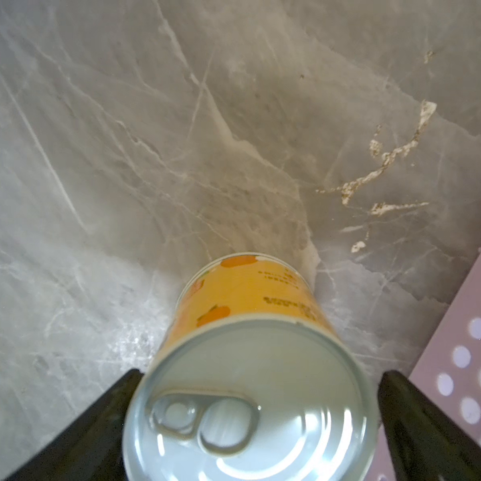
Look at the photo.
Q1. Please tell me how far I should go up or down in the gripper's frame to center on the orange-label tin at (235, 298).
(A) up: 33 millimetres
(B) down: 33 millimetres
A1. A

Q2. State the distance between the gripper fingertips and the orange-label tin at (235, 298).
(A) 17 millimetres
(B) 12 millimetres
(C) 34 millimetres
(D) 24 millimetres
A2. C

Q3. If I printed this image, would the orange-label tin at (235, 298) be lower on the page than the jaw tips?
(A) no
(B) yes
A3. A

